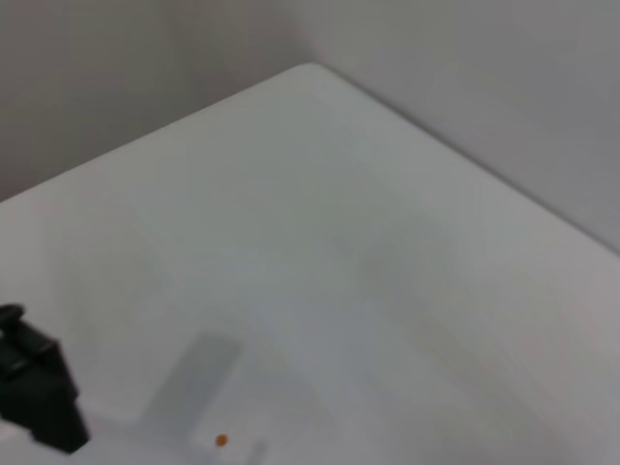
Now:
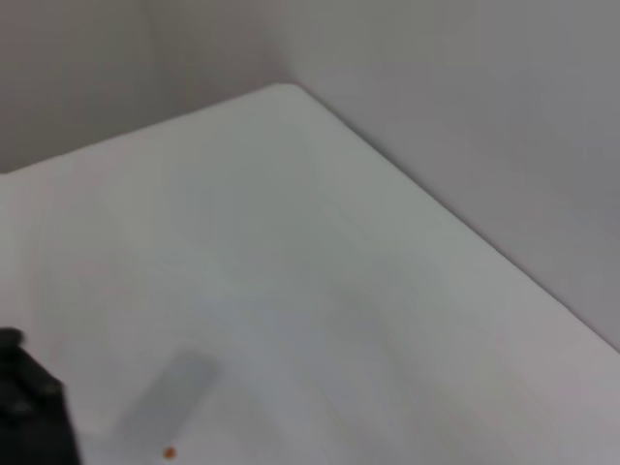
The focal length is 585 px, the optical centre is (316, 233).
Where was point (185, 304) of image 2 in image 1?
[218, 294]
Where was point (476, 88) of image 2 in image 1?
[494, 35]
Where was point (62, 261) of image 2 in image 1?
[94, 264]
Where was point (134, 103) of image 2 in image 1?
[153, 104]
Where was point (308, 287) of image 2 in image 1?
[340, 264]
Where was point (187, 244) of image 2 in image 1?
[215, 235]
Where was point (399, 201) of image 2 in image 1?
[426, 166]
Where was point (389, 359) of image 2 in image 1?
[432, 329]
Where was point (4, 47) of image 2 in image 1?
[19, 63]
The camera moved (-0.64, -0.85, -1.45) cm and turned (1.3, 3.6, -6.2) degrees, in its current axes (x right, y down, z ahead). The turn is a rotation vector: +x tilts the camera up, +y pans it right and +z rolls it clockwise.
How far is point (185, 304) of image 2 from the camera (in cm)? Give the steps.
Match in image 1: (218, 294)
Lens distortion: small
Corrected for the turn = (218, 294) rotated by (-1.3, -3.6, 6.2) degrees = (173, 295)
Disparity in x = 173 − 185 = -12 px
Pixels from centre = 173 − 316 = -143 px
Depth = (focal length × move right − pixels from centre × move ahead) ÷ disparity = (585 × (-0.64) − (-143) × (-1.45)) ÷ (-12) = (-374.4 − 207.35) ÷ (-12) = -581.75 ÷ (-12) = 48.5 cm
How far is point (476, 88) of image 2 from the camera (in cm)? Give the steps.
Match in image 1: (494, 35)
Lens distortion: small
Corrected for the turn = (494, 35) rotated by (-1.3, -3.6, 6.2) degrees = (473, 71)
Disparity in y = 71 − 88 = -17 px
Pixels from centre = 71 − 233 = -162 px
Depth = (focal length × move down − pixels from centre × move ahead) ÷ disparity = (585 × (-0.85) − (-162) × (-1.45)) ÷ (-17) = (-497.25 − 234.9) ÷ (-17) = -732.15 ÷ (-17) = 43.1 cm
